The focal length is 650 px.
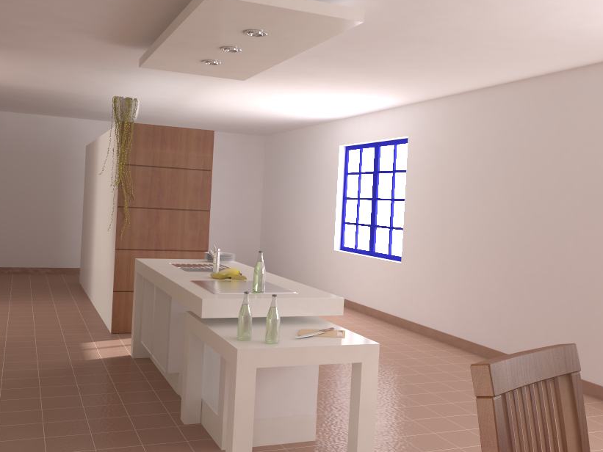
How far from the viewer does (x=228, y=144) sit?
1137 centimetres

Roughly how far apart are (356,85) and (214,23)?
2709 mm

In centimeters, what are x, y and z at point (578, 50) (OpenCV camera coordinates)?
(194, -124, 457)

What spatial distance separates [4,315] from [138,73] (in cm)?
286

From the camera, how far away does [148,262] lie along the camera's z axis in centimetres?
508

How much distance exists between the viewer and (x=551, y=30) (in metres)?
4.11

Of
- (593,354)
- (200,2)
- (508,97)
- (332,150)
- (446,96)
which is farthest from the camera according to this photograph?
(332,150)

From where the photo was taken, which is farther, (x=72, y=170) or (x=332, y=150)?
(x=72, y=170)

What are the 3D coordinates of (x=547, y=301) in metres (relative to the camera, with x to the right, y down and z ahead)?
(2.00, 0.61, 5.33)

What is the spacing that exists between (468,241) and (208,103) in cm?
365

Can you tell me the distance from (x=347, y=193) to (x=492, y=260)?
331 centimetres

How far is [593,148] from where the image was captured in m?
4.95

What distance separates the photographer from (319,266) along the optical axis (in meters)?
9.37

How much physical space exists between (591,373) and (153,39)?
13.6 ft

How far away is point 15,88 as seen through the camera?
24.9 feet

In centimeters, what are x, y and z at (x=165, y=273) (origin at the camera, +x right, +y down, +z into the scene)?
(-92, 32, 441)

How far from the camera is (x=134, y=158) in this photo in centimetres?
614

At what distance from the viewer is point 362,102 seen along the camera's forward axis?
288 inches

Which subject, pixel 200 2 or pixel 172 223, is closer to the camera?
pixel 200 2

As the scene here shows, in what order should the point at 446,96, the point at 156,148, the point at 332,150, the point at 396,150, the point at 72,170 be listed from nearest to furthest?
the point at 156,148
the point at 446,96
the point at 396,150
the point at 332,150
the point at 72,170

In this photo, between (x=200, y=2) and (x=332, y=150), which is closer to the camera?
(x=200, y=2)

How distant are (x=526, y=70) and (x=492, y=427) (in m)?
4.74

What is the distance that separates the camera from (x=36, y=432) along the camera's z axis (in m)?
3.55
